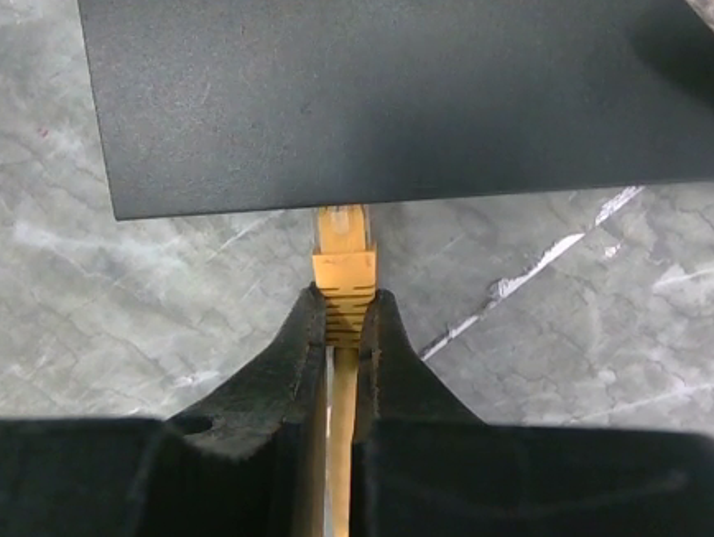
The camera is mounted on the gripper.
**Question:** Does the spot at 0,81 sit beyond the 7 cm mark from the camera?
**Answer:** yes

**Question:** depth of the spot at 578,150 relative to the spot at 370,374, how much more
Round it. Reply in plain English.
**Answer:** Roughly 2 cm.

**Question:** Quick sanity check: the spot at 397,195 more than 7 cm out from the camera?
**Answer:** yes

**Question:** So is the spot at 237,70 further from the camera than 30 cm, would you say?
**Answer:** no

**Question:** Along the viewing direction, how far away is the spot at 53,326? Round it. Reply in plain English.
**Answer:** I'd say 16 cm.

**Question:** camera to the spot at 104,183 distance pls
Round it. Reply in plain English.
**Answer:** The spot at 104,183 sits about 15 cm away.

